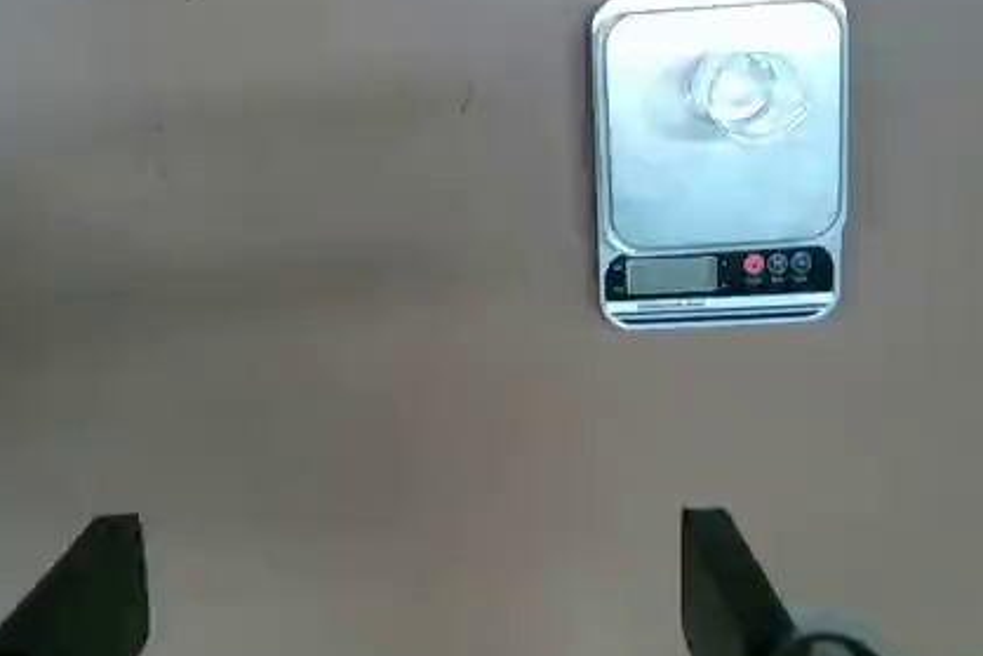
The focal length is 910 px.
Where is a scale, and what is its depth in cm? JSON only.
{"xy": [720, 88], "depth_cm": 51.6}
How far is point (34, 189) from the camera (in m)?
0.580
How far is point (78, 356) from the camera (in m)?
0.602
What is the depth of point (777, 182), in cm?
53.3
